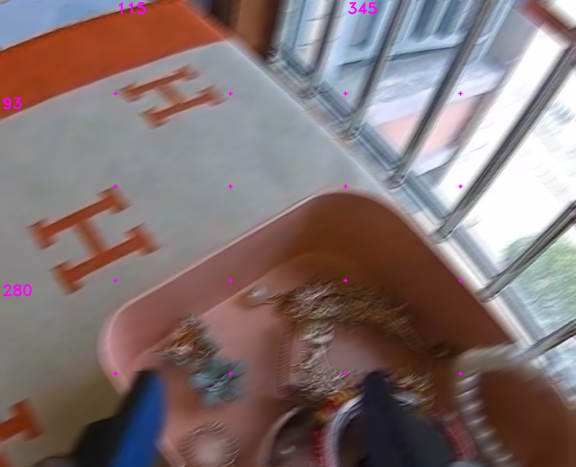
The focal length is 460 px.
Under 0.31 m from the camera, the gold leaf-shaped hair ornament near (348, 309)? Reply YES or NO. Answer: YES
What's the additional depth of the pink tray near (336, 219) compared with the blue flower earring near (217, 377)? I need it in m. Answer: 0.033 m
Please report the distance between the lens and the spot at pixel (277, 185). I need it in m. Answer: 0.239 m
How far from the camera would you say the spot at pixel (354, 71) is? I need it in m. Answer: 1.103 m
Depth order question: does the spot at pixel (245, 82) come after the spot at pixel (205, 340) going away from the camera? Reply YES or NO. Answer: YES
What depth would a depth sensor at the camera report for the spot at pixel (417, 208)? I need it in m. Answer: 0.708 m
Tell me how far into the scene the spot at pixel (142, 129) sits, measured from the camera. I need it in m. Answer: 0.243 m
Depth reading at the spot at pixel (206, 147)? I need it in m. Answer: 0.244 m
